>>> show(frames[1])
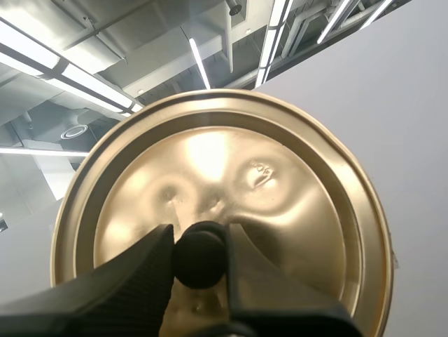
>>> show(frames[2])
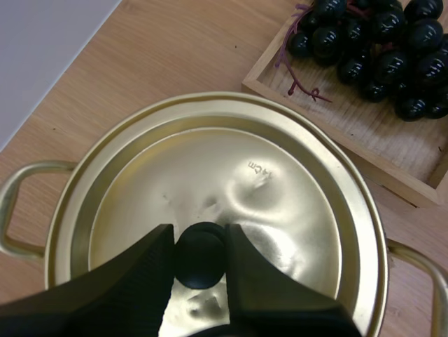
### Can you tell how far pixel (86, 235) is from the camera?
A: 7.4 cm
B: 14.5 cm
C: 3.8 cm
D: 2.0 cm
B

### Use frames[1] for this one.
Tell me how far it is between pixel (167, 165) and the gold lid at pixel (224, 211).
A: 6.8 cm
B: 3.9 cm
B

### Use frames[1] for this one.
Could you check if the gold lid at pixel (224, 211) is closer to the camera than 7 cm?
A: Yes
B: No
B

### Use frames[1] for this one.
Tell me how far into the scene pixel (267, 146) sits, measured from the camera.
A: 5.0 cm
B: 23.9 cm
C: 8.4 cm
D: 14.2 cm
D

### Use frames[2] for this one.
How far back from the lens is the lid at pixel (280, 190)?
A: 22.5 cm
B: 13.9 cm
B

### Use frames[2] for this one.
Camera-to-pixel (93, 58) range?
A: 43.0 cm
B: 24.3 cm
B

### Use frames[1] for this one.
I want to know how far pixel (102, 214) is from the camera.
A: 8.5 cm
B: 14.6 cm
B

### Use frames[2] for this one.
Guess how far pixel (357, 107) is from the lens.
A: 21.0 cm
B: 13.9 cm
A

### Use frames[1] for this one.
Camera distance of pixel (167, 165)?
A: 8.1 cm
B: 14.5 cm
B

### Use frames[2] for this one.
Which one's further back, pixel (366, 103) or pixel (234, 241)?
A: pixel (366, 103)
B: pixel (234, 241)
A

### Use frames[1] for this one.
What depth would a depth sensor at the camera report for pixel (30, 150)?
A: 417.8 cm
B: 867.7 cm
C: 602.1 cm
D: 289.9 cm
D

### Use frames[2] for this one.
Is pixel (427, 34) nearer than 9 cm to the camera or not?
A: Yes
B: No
B

